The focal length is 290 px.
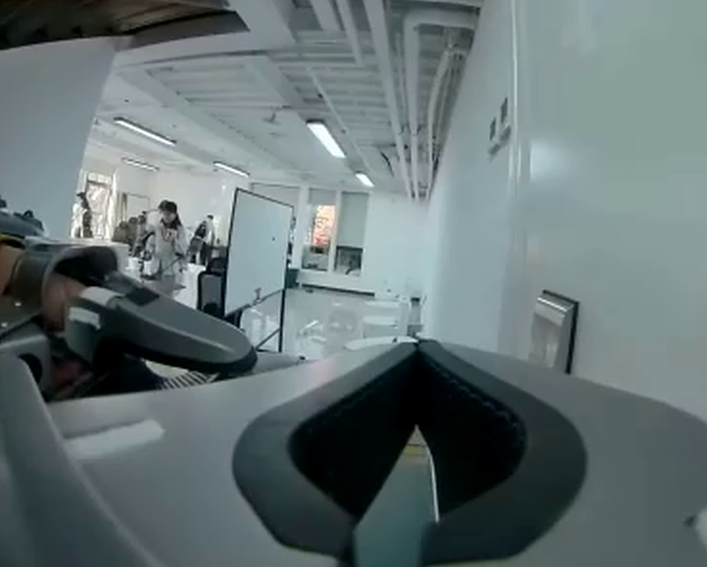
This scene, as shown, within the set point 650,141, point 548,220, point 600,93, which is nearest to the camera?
point 650,141

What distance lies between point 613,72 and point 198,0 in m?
1.808

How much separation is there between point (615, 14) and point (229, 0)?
177.2 centimetres

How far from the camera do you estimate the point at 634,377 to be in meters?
0.134

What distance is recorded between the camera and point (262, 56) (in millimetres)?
1489

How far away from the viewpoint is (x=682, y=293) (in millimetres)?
96

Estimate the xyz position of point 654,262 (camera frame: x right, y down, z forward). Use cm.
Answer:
(17.5, -0.1, 11.7)

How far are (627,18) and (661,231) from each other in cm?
16.8

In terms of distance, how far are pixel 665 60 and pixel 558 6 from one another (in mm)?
224

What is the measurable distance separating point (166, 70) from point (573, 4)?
273.6cm

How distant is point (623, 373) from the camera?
0.146 metres

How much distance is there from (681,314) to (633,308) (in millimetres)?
41

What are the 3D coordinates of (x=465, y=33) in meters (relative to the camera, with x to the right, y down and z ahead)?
(0.472, -1.132, 0.941)

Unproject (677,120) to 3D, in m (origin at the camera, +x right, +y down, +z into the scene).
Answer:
(0.178, -0.081, 0.081)

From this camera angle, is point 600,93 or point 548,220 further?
point 548,220

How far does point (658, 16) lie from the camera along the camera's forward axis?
0.066 m

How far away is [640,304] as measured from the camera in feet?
0.430

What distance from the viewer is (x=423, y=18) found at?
88.9 cm

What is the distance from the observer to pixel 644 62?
92 mm

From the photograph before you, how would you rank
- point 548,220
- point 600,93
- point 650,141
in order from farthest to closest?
point 548,220, point 600,93, point 650,141

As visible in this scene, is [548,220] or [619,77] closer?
[619,77]

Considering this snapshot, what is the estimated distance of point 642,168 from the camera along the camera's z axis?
0.118 metres
